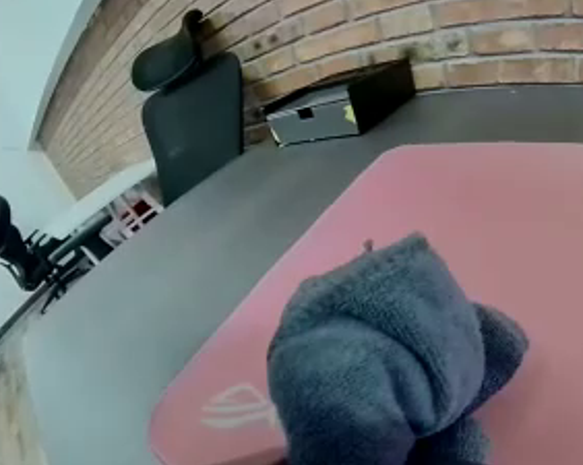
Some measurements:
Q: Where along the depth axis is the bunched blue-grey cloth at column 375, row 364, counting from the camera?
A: ~7.5 cm
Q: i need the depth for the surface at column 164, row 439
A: ~15.6 cm
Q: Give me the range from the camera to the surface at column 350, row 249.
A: ~23.7 cm
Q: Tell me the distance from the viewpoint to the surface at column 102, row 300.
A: ~36.2 cm
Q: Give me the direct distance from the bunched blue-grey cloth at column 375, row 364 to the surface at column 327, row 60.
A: ~78.3 cm
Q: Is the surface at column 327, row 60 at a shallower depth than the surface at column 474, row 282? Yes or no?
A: No
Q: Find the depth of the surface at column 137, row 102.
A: ~139.2 cm
